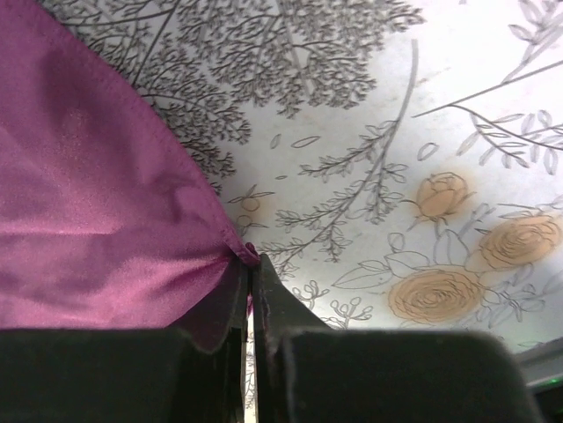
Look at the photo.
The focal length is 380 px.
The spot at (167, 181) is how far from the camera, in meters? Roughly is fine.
0.14 meters

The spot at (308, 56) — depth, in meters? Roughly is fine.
0.11 meters

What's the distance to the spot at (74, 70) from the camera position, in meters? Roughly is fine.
0.11 meters

